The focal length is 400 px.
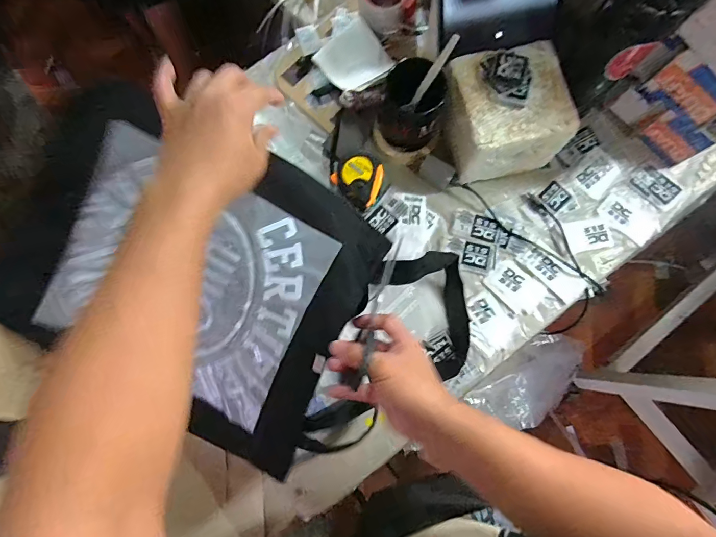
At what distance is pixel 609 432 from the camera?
1.251 m

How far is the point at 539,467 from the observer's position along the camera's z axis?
1.145 ft

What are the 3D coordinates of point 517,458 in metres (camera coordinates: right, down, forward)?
(0.142, 0.169, 0.354)

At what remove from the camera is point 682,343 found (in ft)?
4.199

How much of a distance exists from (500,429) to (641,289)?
1.243 m

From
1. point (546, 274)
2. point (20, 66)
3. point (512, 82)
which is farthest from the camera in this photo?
point (20, 66)

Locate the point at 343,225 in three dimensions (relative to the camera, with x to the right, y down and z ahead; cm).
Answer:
(-1.7, -5.2, 47.8)

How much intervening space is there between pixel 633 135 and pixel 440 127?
304 mm

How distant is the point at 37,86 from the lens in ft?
5.224

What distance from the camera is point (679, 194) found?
0.596 meters

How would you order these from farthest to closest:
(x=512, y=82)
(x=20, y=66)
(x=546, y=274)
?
(x=20, y=66), (x=546, y=274), (x=512, y=82)

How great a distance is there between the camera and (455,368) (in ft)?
1.788

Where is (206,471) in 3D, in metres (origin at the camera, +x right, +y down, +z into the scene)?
(-0.294, 0.392, 0.771)

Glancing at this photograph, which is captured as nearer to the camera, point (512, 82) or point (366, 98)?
point (512, 82)

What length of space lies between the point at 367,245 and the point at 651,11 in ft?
1.218

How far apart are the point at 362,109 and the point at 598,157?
0.369 metres

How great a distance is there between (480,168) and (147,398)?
1.627ft

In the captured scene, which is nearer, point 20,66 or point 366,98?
point 366,98

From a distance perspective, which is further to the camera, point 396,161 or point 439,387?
point 396,161

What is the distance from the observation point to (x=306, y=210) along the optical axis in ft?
1.637

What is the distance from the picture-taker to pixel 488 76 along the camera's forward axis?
0.499 meters

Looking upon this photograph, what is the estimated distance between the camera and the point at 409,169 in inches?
23.66

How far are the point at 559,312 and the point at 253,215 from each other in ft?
1.435
